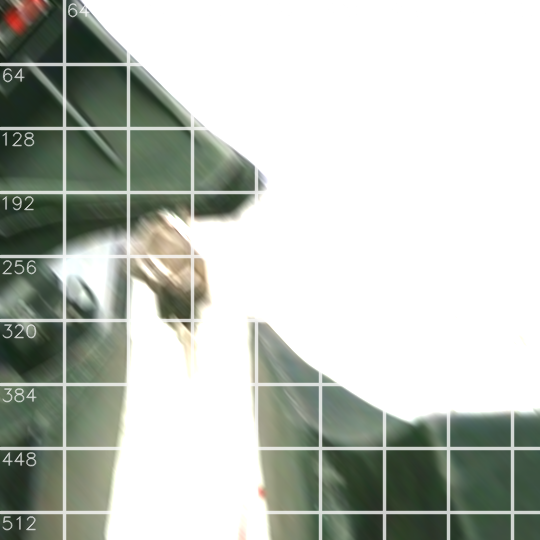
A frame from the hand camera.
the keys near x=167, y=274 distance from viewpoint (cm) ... 13
